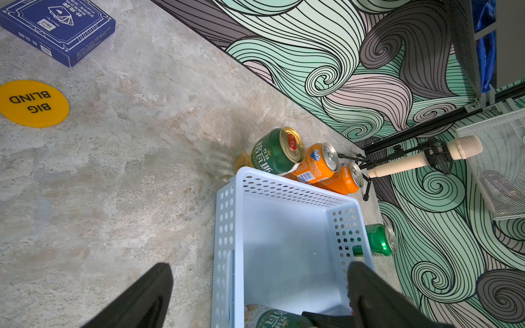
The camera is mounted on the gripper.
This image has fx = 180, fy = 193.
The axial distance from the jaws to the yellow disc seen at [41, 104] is 13.8cm.
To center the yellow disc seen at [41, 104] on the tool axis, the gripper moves 22.9cm left and 5.7cm up.
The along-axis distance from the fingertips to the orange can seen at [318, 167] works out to 22.3cm.
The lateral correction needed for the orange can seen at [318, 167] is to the right.
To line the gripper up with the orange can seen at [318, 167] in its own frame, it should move 10.3cm right and 5.8cm down.
